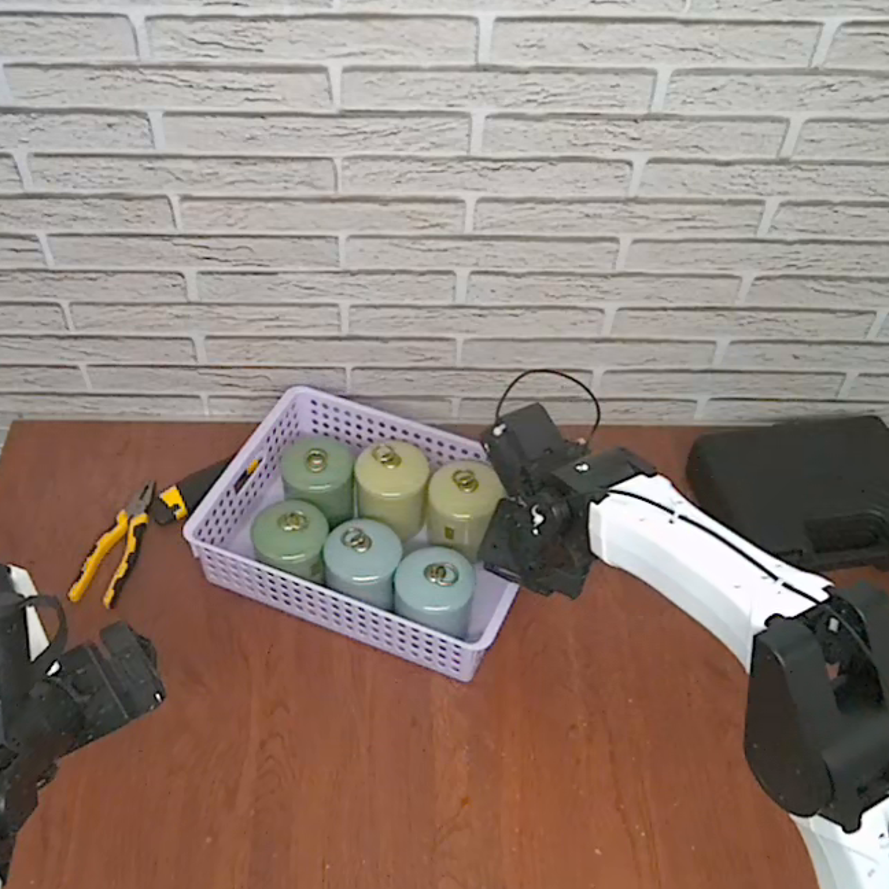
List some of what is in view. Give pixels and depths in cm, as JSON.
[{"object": "black plastic tool case", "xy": [840, 494], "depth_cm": 108.9}, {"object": "yellow black pliers", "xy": [150, 506], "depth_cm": 112.8}]
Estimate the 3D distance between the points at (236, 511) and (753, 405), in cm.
66.1
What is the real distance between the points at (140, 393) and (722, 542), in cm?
79.7
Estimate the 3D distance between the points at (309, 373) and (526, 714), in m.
0.495
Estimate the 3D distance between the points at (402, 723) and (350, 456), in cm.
29.2
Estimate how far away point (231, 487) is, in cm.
107.3
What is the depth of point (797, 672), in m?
0.573
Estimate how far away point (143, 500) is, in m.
1.131
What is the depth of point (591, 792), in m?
0.935
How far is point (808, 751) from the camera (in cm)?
58.1
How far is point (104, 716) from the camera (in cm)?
69.0
